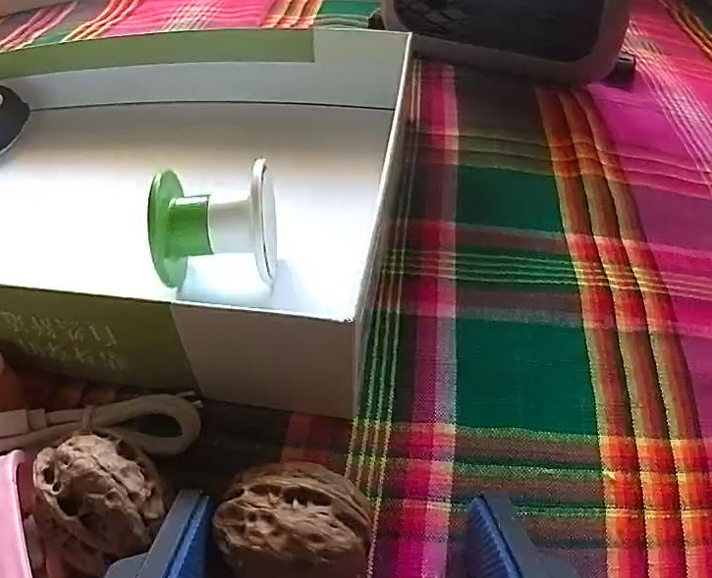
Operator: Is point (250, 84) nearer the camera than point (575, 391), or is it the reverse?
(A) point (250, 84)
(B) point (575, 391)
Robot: (B)
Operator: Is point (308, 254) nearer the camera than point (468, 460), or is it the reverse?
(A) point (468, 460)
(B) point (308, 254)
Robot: (A)
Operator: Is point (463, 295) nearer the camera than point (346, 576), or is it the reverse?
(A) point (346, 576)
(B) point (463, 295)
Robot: (A)
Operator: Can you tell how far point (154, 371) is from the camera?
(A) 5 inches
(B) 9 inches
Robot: (A)
